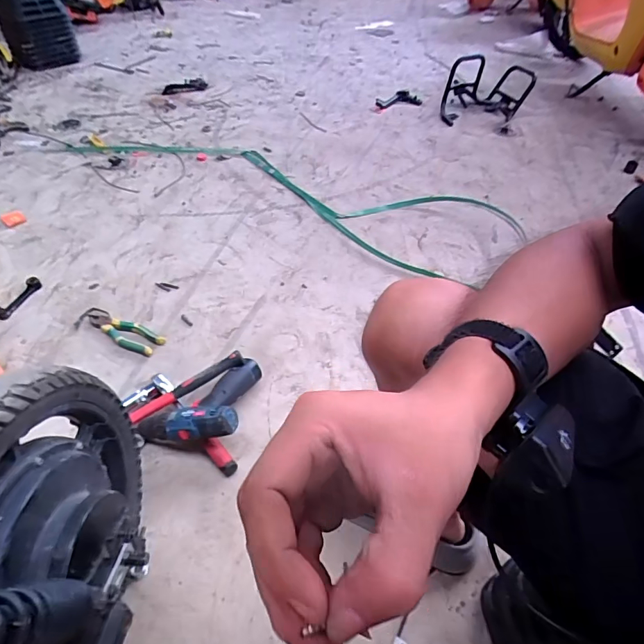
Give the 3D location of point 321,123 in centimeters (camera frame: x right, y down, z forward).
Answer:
(-0.1, -83.0, 180.7)

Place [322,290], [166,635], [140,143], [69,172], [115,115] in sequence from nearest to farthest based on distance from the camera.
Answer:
[166,635], [322,290], [69,172], [140,143], [115,115]

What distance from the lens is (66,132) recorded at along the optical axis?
161.6 cm

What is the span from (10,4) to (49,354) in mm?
2033

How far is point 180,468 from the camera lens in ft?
2.321

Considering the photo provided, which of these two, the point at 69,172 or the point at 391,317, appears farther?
the point at 69,172

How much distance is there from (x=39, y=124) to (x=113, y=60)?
2.772 feet

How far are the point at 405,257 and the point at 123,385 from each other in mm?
726

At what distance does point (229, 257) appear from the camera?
3.655 ft

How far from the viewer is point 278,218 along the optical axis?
126.2 cm

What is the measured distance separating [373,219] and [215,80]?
1.388 meters

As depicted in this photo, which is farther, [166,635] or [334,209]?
[334,209]

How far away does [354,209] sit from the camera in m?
1.319

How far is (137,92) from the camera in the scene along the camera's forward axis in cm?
192.9

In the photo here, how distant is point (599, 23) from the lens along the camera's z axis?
2.075 meters

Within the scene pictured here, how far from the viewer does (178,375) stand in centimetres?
84.5

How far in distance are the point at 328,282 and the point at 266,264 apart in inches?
6.97

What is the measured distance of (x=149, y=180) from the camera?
1392 millimetres

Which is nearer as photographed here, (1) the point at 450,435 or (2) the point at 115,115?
(1) the point at 450,435

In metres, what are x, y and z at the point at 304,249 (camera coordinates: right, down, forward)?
(-0.045, -0.194, 1.153)

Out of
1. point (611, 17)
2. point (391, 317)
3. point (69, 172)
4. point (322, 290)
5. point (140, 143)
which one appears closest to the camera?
point (391, 317)

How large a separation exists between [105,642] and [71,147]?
1.619 meters

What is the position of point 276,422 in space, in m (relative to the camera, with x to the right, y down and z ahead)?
(-0.082, 0.183, 0.780)
